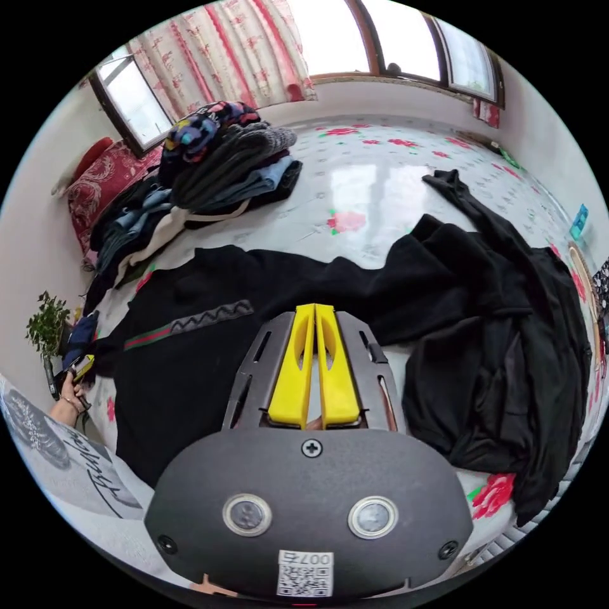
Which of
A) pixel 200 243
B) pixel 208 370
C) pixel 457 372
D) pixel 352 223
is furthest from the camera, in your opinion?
pixel 200 243

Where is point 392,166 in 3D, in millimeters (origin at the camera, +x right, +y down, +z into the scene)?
(299, -494, 448)

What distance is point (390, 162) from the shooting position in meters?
0.46

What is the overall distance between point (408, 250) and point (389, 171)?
425mm

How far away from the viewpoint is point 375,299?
9.08 inches

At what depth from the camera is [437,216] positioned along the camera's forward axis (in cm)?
31.5

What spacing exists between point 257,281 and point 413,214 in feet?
1.23

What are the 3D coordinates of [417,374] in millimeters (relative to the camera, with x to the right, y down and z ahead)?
(147, 83, 196)

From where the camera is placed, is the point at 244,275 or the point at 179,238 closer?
the point at 244,275

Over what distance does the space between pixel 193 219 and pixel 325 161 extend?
1.714ft

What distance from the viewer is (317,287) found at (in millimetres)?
250

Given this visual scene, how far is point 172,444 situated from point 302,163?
2.851 ft

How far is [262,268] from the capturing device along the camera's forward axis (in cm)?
32.2

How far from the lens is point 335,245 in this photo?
0.33 metres

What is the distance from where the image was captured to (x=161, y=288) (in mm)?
394

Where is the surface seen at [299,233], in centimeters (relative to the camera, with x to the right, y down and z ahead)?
(-1.2, -16.7, 36.5)

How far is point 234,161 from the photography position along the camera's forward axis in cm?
34.0

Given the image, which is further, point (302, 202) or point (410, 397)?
point (302, 202)

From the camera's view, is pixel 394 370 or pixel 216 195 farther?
pixel 216 195

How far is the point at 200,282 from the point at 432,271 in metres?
0.44

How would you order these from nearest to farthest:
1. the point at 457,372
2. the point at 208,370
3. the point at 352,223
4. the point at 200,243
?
1. the point at 457,372
2. the point at 208,370
3. the point at 352,223
4. the point at 200,243

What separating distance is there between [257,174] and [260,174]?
1.8 cm

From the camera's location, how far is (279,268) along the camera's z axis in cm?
31.4
